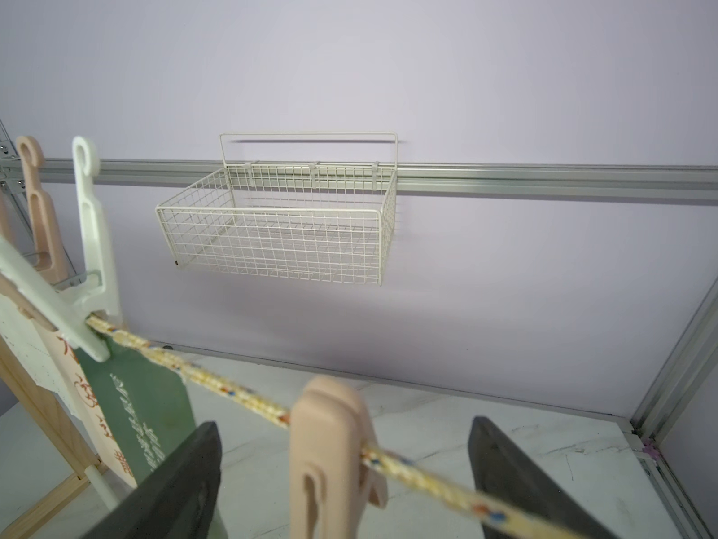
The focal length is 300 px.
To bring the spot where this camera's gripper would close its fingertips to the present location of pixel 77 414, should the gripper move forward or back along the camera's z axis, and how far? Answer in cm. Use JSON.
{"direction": "forward", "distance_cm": 9.0}

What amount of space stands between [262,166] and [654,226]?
543 mm

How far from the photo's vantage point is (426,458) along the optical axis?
495 millimetres

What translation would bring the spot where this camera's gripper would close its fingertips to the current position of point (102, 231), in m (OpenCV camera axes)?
(-0.122, -0.066, 0.045)

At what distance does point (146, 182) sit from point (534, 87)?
0.604 metres

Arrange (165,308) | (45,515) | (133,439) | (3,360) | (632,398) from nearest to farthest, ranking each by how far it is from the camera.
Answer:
(133,439) < (3,360) < (45,515) < (632,398) < (165,308)

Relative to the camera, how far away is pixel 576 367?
0.549 m

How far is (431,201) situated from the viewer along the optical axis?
17.66 inches

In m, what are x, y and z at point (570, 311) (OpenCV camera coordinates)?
(0.331, 0.062, 0.499)

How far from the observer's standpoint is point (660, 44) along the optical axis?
329 mm

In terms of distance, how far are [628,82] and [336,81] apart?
13.04 inches

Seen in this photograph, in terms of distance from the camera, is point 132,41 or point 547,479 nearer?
point 547,479

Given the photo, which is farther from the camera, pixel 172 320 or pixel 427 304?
pixel 172 320

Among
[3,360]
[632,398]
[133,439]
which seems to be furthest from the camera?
[632,398]

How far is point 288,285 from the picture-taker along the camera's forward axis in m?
0.570

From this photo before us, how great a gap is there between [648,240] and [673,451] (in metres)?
0.335

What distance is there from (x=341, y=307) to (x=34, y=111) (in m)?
0.630

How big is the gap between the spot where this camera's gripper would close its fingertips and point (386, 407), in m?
0.510

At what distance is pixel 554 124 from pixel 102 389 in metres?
0.486

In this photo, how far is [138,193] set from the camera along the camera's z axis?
52.6 cm

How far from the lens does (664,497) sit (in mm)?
472

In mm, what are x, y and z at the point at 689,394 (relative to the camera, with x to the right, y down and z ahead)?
(499, 177, 494)

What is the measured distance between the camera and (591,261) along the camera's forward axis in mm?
456

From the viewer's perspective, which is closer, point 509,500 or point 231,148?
point 509,500

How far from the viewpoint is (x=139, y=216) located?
1.807 ft

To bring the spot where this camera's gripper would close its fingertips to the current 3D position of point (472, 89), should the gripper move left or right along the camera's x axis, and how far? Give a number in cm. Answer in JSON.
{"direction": "right", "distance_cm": 14.2}

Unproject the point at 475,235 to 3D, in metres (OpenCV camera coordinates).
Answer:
(0.172, -0.048, 0.462)
